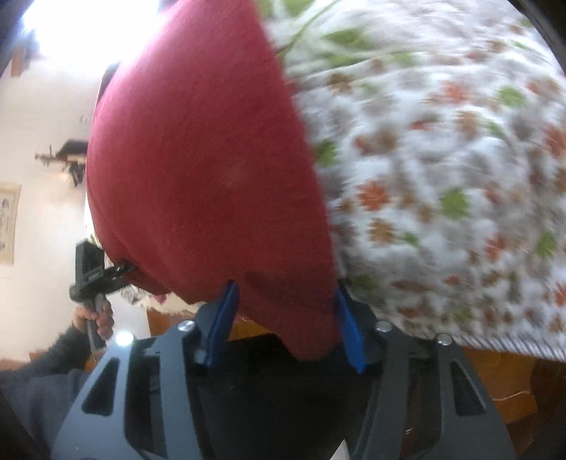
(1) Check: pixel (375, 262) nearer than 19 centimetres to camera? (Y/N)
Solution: Y
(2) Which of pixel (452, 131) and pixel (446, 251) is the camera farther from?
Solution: Pixel (446, 251)
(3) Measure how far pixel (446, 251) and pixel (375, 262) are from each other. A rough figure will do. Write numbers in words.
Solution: Four centimetres
